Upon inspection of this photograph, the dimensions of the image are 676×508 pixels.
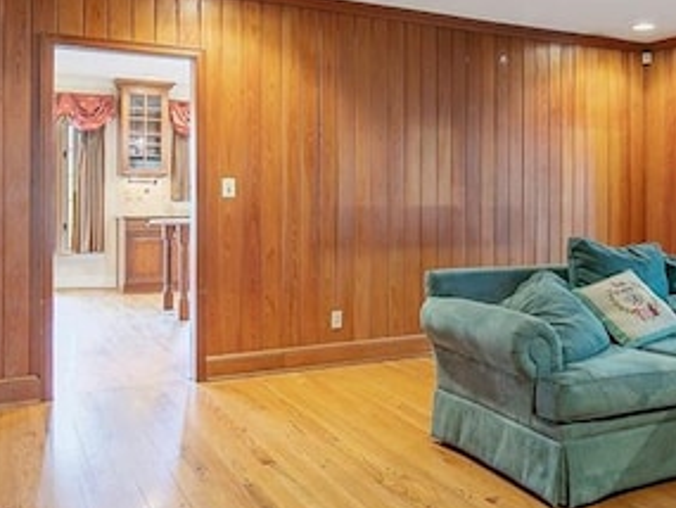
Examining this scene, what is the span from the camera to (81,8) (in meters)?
4.57

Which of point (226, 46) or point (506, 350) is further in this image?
point (226, 46)

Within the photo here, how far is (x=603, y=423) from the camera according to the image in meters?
2.97

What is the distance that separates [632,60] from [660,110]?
0.50 metres

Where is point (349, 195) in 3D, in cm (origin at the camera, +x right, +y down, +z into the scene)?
(10, -41, 539)

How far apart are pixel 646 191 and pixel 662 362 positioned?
3.69 meters

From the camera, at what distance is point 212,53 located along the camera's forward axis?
16.1ft

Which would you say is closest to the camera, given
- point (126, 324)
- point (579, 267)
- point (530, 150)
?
point (579, 267)

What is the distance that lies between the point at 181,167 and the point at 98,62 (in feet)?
5.45

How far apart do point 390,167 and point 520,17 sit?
1524 mm

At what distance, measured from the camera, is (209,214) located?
4982mm

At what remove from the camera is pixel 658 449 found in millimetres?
3098

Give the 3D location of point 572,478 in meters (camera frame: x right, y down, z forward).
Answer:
(0.89, 0.84, 2.92)

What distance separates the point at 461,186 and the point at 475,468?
2785mm

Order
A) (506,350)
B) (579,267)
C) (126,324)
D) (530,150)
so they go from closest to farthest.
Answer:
1. (506,350)
2. (579,267)
3. (530,150)
4. (126,324)

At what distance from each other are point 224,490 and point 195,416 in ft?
3.53

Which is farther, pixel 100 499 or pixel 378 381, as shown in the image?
pixel 378 381

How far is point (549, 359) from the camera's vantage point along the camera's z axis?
2937mm

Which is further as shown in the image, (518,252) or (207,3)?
(518,252)

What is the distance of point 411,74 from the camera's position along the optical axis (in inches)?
216

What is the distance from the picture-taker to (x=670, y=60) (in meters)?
6.16

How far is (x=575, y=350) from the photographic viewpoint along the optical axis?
311cm

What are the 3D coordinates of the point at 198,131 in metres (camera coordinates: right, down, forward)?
(-0.85, -0.77, 4.91)
